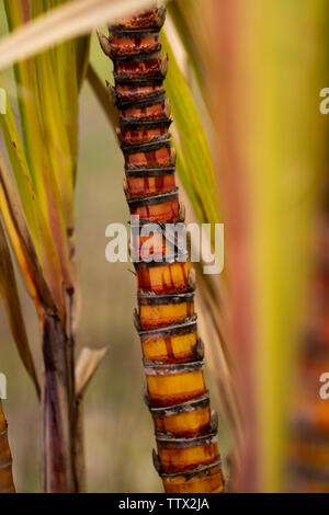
Quick check: width of the reddish-brown cane segment near (166,277)? Tell me briefly.
It measures about 2.9cm.

Sanity check: how long is the dark ring on stalk near (195,471) really? Tell me briefly.
Roughly 3.7cm at its longest.

How long do you think the reddish-brown cane segment near (166,277) is? Tell me briefly.
Approximately 28.2cm.

How far off is the green leaf near (191,142) from whoever took this picture? Tell me briefly.
It's roughly 60.0cm from the lens.

